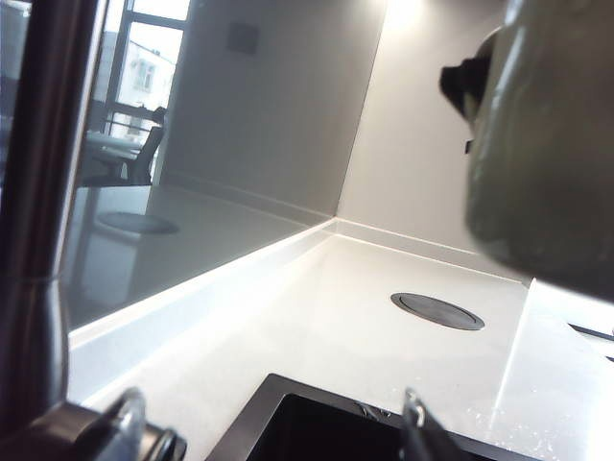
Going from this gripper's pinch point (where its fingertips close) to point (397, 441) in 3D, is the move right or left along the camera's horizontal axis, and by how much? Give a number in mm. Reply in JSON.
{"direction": "right", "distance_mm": 81}

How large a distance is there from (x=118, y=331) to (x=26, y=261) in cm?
21.1

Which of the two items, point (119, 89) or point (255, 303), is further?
point (255, 303)

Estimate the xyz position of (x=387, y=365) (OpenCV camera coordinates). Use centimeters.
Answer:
(8.5, 15.8, 51.4)

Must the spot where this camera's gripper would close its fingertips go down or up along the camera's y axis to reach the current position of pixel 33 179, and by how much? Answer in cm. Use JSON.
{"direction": "up", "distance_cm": 5.7}

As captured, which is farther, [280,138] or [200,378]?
[280,138]

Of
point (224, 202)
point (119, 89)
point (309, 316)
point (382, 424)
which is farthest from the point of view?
point (309, 316)

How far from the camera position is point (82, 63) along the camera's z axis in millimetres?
159

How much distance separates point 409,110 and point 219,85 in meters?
0.862

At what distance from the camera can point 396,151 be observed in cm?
124.9

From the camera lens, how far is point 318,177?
0.999 metres

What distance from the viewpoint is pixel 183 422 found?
33.2cm

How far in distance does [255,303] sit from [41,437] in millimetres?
461

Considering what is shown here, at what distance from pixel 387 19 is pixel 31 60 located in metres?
1.219

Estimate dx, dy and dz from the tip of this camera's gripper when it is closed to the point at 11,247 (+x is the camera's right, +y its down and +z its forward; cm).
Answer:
(-10.4, -3.2, 6.8)

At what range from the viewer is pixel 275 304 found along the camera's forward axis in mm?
638

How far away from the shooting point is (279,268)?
32.28 inches

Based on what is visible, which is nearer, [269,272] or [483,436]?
[483,436]

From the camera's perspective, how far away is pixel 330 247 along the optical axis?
1194 mm

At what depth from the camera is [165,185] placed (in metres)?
0.415

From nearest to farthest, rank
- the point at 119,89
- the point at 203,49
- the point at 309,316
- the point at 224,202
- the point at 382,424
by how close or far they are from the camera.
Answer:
1. the point at 119,89
2. the point at 382,424
3. the point at 203,49
4. the point at 224,202
5. the point at 309,316

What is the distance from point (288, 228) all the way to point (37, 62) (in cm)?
70.6

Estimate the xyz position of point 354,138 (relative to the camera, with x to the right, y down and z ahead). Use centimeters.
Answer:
(11.5, -27.3, 127.6)

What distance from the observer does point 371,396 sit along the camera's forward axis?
0.435 meters

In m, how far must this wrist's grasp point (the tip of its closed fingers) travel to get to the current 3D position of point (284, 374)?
0.362

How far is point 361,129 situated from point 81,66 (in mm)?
1154

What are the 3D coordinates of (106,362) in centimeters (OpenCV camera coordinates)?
(-16.7, 10.4, 35.0)
